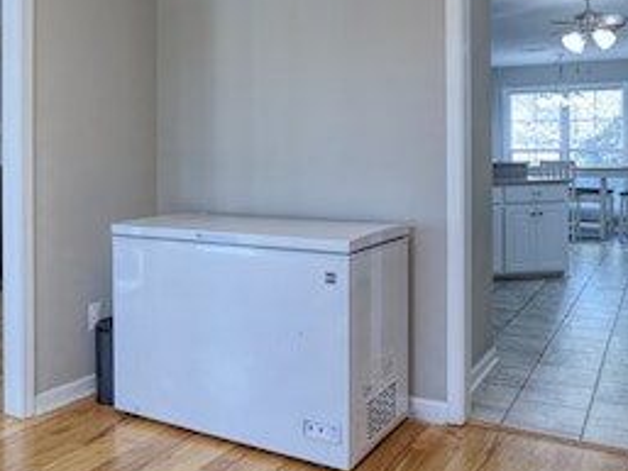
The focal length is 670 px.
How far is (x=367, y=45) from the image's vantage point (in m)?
2.90

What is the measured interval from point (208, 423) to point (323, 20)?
179 cm

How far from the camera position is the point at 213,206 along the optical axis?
3.36 metres

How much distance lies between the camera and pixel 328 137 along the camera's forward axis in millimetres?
3036

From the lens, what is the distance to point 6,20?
2.64m

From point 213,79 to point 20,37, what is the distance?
97cm

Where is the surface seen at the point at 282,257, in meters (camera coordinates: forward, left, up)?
(2.45, 0.13, -0.07)

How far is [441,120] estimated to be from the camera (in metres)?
2.77

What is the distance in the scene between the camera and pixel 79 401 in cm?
304

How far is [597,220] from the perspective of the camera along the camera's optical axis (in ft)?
32.4

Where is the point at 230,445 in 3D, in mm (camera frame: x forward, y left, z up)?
(2653, 334, -795)

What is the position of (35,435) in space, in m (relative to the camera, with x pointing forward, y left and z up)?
(2.65, 1.11, -0.78)

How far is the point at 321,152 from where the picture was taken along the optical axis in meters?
3.06

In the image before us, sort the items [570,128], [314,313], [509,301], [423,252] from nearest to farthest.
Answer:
1. [314,313]
2. [423,252]
3. [509,301]
4. [570,128]

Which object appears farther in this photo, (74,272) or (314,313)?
(74,272)

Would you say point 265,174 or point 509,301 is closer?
point 265,174

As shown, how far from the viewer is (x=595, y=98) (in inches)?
423

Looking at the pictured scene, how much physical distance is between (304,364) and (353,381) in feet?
0.59

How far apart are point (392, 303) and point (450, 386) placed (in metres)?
0.46

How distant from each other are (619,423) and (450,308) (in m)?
0.85

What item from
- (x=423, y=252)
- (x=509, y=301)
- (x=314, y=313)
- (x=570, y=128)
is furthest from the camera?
(x=570, y=128)

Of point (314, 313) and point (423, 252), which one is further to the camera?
point (423, 252)

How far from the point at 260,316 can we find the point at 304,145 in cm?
93
